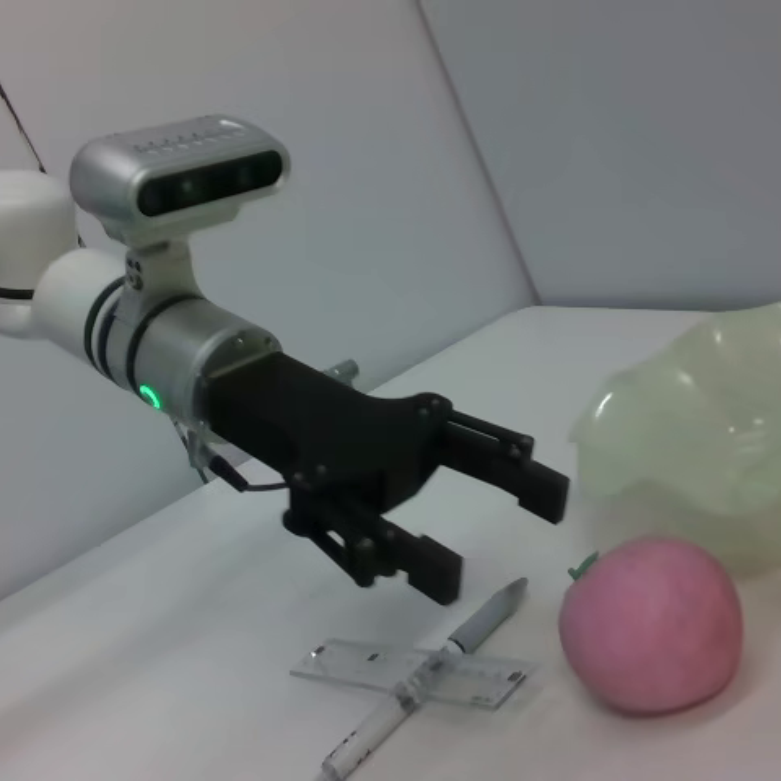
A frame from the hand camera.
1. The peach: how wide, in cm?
6.6
